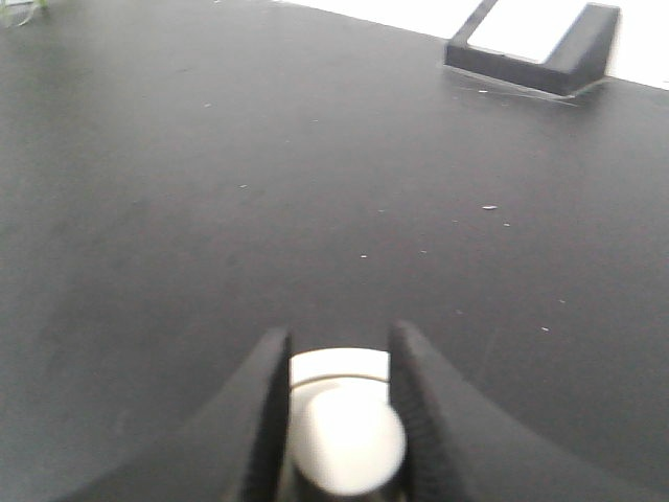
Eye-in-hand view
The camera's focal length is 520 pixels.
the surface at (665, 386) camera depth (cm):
23.2
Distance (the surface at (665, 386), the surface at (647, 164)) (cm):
22.5
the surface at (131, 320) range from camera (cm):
26.8
